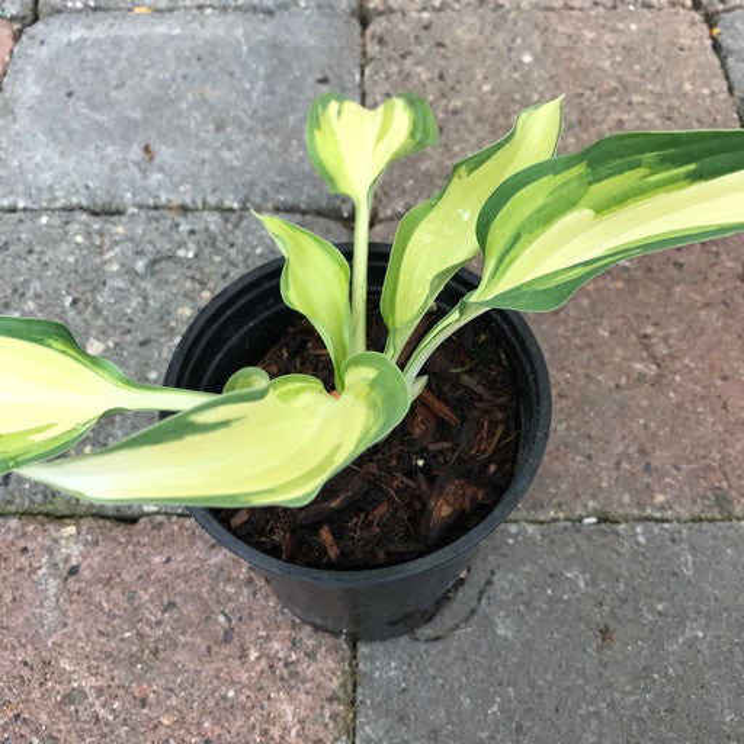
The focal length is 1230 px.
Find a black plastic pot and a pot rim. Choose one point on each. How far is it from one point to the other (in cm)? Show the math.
Black plastic pot: pixel (372, 587), depth ≈ 51.1 cm
Pot rim: pixel (426, 560), depth ≈ 49.3 cm
Offset across the image ≈ 2.6 cm
Depth offset = 51.1 - 49.3 = 1.8 cm
Total distance = √(offset across the image² + depth offset²) = √(2.6² + 1.8²) = 3.2 cm
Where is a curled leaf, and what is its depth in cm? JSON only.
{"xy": [246, 442], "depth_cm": 41.7}
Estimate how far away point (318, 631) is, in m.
0.631
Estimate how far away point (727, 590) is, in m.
0.638
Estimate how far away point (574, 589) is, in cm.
63.8
